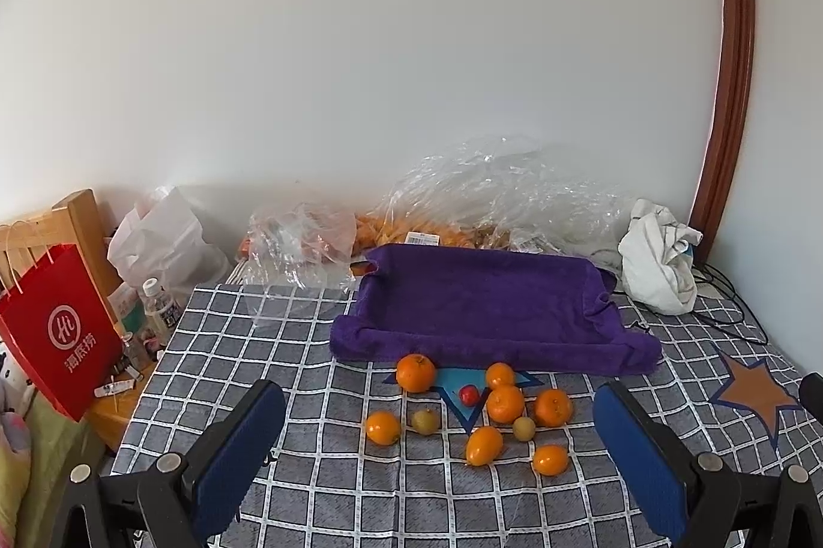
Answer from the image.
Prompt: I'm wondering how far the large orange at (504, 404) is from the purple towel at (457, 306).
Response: 0.188 meters

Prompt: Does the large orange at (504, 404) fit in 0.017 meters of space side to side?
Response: no

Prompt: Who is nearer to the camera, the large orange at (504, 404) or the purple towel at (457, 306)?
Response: the large orange

